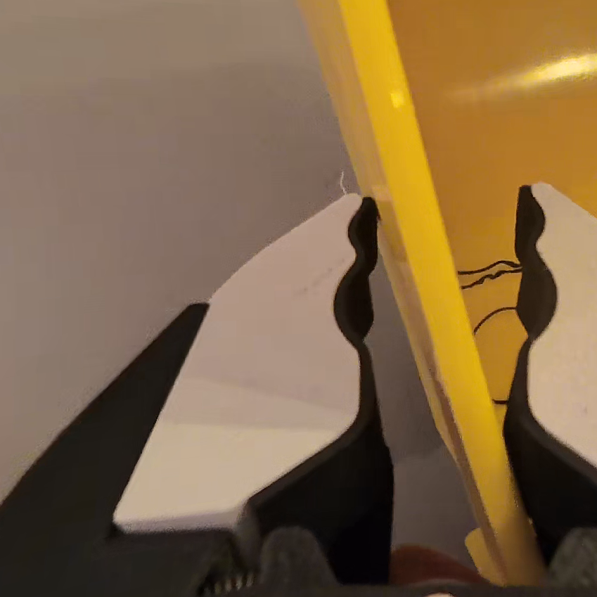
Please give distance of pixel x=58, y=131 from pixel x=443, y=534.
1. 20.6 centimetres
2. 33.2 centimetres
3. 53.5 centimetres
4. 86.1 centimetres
1. 20.6 centimetres
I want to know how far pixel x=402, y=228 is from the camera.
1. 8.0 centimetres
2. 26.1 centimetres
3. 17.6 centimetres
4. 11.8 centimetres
1. 8.0 centimetres
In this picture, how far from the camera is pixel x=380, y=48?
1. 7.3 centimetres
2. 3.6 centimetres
1. 7.3 centimetres
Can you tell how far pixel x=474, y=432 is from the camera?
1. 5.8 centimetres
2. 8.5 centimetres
2. 8.5 centimetres
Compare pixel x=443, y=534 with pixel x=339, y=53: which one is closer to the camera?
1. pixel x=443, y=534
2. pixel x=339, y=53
2. pixel x=339, y=53
